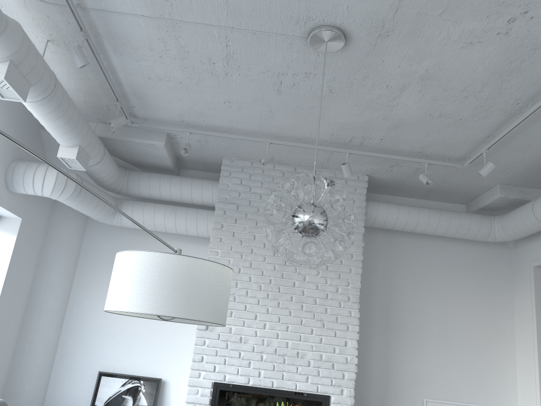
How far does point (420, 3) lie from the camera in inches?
108

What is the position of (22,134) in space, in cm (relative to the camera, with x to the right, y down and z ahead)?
(-237, -65, 448)

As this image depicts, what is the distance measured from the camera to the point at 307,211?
267cm

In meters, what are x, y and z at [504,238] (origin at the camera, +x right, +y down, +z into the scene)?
(2.66, 0.41, 5.32)

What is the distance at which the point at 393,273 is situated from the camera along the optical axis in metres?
5.63

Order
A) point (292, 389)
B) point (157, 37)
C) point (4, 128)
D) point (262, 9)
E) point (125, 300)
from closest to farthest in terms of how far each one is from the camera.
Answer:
1. point (125, 300)
2. point (262, 9)
3. point (157, 37)
4. point (4, 128)
5. point (292, 389)

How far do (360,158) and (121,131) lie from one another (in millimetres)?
2498

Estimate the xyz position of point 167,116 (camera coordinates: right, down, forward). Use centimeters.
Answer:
(-99, -84, 451)

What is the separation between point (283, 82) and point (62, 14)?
1.65 meters

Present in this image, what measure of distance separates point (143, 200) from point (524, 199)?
438 centimetres

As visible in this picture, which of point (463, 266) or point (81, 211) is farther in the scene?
point (463, 266)

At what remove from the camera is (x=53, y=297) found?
5130 millimetres

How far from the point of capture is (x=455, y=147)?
4440mm

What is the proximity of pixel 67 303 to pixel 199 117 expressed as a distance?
2.68 m

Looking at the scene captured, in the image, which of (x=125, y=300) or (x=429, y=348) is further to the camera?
(x=429, y=348)

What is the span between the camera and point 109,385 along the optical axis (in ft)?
16.5

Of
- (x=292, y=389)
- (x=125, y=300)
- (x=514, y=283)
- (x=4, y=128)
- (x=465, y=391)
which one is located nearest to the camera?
(x=125, y=300)

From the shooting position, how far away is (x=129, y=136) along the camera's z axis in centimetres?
483

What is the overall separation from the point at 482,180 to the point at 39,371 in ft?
17.0

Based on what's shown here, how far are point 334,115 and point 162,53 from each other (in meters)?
1.54

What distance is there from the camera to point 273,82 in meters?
3.73

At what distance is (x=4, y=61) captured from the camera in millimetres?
2897
